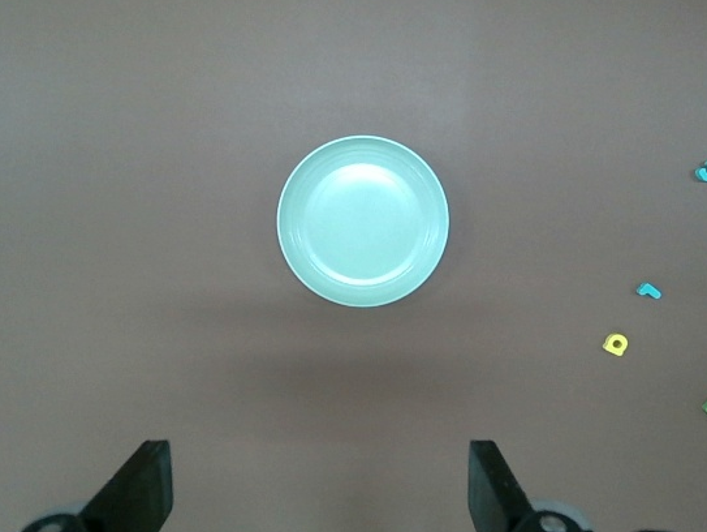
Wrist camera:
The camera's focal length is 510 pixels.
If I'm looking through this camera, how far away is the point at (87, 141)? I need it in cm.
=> 59.1 cm from the camera.
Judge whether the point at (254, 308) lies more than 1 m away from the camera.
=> no
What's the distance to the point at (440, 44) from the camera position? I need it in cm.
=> About 57.3 cm from the camera.
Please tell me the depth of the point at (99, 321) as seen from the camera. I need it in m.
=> Around 0.625 m.
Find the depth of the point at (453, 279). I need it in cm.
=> 61.5 cm from the camera.
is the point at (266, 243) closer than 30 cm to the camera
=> no
